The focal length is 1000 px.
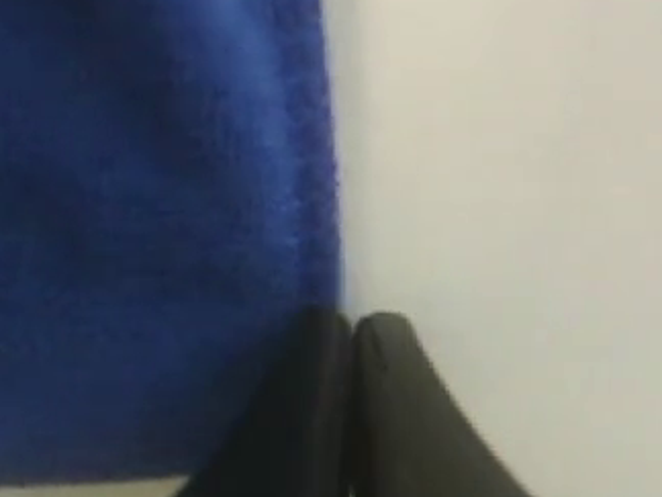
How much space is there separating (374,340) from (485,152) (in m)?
0.028

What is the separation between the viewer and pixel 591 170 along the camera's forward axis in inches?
4.80

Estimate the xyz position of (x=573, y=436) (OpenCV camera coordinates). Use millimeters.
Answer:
(32, 24, 136)

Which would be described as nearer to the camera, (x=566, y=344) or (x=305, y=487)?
(x=305, y=487)

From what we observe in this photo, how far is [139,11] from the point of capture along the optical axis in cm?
10.3

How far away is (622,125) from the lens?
4.72 inches

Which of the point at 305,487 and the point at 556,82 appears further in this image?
the point at 556,82

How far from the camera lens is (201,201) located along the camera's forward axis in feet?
0.371

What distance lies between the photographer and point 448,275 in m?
0.126

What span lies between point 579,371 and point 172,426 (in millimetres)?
52

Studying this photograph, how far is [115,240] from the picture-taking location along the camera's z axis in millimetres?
115

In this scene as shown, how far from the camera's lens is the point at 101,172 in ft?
0.367

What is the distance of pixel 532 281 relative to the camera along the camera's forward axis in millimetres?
127

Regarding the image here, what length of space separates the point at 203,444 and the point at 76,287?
0.082 ft

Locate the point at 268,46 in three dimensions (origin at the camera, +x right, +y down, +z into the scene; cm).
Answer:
(-0.7, -2.2, 10.8)

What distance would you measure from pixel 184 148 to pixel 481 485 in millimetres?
49

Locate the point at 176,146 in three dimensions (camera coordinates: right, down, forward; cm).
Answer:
(-1.7, -1.1, 11.0)

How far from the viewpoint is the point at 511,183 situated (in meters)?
0.122

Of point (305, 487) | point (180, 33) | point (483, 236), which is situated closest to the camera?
point (305, 487)

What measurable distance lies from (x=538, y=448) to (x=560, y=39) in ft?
0.179

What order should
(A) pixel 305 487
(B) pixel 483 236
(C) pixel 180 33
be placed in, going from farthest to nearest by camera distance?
(B) pixel 483 236, (C) pixel 180 33, (A) pixel 305 487
